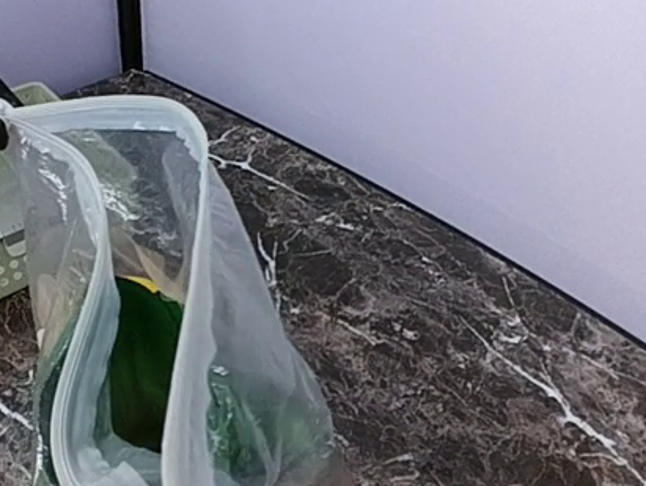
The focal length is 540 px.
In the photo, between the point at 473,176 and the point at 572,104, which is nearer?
the point at 572,104

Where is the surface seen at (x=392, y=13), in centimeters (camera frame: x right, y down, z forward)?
(8.3, -25.9, 57.4)

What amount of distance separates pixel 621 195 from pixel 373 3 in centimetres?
34.5

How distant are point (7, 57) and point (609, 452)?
0.940m

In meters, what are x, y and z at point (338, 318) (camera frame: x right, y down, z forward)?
(0.015, 0.070, 0.497)

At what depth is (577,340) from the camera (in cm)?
51.4

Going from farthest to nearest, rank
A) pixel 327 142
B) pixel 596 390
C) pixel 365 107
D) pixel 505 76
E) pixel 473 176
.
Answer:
pixel 327 142 → pixel 365 107 → pixel 473 176 → pixel 505 76 → pixel 596 390

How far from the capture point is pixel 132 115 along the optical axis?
0.628ft

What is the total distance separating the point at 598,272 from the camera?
55.0 cm

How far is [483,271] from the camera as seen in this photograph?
575 millimetres

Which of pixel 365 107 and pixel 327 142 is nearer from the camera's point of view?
pixel 365 107

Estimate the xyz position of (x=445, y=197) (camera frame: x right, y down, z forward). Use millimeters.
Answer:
(148, -55, 640)

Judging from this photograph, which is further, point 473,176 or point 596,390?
point 473,176

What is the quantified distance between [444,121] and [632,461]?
407 millimetres

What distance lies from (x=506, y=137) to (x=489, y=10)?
0.450ft

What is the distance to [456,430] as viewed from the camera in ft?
1.379

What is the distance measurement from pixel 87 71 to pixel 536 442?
2.891ft

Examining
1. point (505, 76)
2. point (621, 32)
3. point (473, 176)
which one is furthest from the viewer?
point (473, 176)

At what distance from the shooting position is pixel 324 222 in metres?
0.601

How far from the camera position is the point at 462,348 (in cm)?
48.8

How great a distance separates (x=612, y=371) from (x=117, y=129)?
50.7 cm

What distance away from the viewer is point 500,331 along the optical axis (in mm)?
512

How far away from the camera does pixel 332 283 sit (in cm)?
53.0
